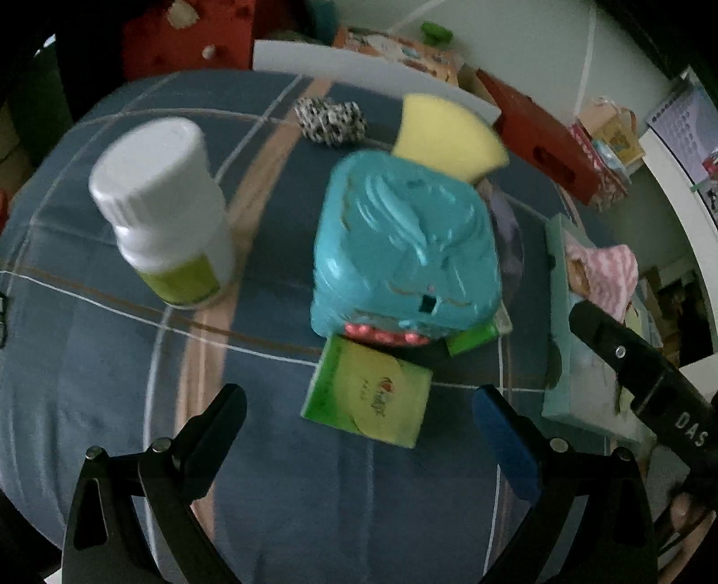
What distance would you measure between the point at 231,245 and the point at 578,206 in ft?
1.785

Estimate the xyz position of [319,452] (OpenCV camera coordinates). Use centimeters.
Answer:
(-2.1, 8.0, 13.9)

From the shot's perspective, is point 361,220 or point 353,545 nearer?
point 361,220

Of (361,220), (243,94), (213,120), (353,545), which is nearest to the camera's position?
(361,220)

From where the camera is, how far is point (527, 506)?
15.3 centimetres

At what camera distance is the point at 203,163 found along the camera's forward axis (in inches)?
3.34

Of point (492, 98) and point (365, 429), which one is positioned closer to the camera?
point (365, 429)

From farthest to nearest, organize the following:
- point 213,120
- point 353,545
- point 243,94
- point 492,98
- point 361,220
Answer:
1. point 492,98
2. point 243,94
3. point 213,120
4. point 353,545
5. point 361,220

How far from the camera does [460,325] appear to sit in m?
0.102

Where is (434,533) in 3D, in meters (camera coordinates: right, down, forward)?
(0.051, 0.148, 0.134)

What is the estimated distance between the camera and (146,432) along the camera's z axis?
0.113 meters

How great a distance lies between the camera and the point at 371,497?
0.444 feet

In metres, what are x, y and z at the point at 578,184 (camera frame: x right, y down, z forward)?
(0.522, -0.293, 0.443)

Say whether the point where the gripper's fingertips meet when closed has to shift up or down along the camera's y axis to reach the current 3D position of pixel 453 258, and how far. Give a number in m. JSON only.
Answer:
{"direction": "up", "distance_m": 0.055}

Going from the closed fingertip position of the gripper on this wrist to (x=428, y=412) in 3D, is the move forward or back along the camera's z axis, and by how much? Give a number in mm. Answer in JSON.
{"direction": "forward", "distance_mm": 32}

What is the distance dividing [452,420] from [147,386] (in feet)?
0.632

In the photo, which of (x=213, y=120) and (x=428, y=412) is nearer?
(x=428, y=412)

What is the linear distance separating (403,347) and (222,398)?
117mm

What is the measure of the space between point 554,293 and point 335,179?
24.0 centimetres

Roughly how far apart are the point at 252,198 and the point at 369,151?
0.107 meters

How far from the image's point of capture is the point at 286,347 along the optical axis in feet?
0.509

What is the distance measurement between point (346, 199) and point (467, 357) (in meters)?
0.140

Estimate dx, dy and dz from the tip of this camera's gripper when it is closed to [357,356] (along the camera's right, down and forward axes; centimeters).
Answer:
(0.1, -1.0, 1.2)

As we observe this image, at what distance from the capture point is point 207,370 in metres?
0.138

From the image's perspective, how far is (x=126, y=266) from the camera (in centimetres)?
14.0

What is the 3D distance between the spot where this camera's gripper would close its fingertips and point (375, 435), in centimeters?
3.2

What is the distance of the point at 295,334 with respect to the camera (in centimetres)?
15.9
